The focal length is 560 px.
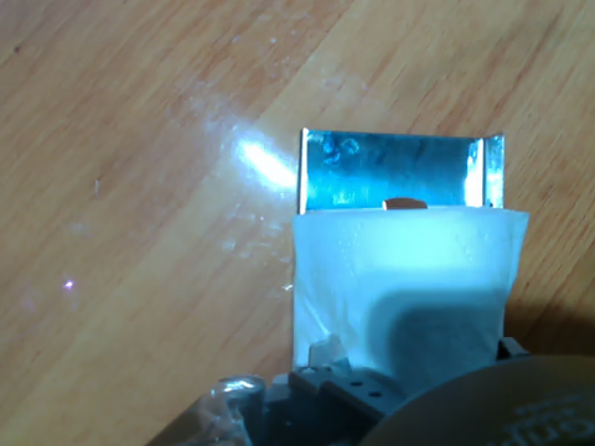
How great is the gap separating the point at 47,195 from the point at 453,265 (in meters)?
0.219

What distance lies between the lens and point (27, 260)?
29.9 cm

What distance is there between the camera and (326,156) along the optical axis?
28.9 centimetres

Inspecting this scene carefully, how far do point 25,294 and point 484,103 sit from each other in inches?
10.22

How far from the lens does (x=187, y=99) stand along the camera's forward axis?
0.298m

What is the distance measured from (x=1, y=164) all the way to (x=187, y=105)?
0.103 metres

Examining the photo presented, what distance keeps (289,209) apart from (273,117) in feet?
0.163

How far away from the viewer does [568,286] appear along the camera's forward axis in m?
0.287

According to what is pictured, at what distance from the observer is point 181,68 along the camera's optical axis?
0.980 feet

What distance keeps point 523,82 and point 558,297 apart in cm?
11.3

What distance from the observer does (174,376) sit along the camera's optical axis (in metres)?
0.294

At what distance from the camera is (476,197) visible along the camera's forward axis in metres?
0.286

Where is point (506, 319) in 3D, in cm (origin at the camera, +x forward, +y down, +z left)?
(28.8, 5.0, -10.8)

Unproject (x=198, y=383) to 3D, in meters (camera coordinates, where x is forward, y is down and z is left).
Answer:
(0.293, 0.083, 0.051)

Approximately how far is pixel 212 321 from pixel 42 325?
0.291ft

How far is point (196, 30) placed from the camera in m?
0.299

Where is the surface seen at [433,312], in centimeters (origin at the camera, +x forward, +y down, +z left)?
(18.1, 2.9, -4.4)

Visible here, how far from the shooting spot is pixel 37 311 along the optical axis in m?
0.298
